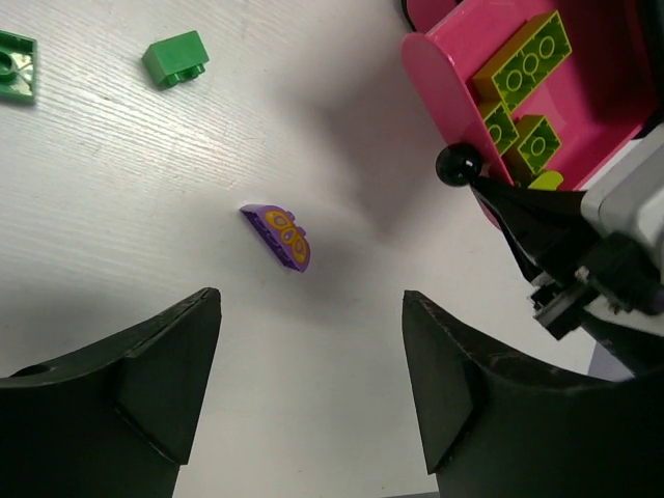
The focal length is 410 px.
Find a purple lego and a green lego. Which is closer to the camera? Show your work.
Purple lego: at (278, 234), depth ≈ 30.5 cm
Green lego: at (176, 59), depth ≈ 25.1 cm
Comparison: 25.1 < 30.5
Closer to the camera: green lego
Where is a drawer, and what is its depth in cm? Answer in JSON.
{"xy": [581, 114], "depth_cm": 33.1}
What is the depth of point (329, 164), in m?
0.358
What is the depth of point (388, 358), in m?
0.430
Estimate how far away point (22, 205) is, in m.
0.244
